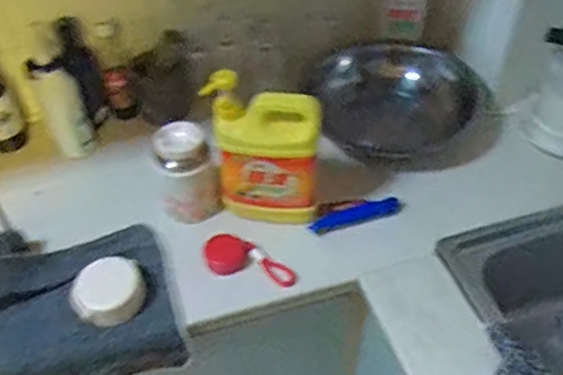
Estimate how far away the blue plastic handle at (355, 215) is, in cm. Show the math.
Edge pixels: (308, 226), (400, 201)
Physical span: about 14.7 cm
Span in the image = sqrt((400 - 308)^2 + (226 - 201)^2) = 95 px
Focal length: about 590 px
Depth = focal length * physical span / span in the image = 590 * 14.7 / 95 = 91.3 cm
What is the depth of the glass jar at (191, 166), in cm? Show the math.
Edge pixels: (176, 121), (197, 223)
Physical span: about 15.9 cm
Span in the image = sqrt((197 - 176)^2 + (223 - 121)^2) = 104 px
Depth = focal length * physical span / span in the image = 590 * 15.9 / 104 = 90.2 cm
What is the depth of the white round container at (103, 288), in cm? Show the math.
Edge pixels: (69, 293), (147, 293)
Physical span: about 11.2 cm
Span in the image = 147 - 69 = 78 px
Depth = focal length * physical span / span in the image = 590 * 11.2 / 78 = 84.7 cm
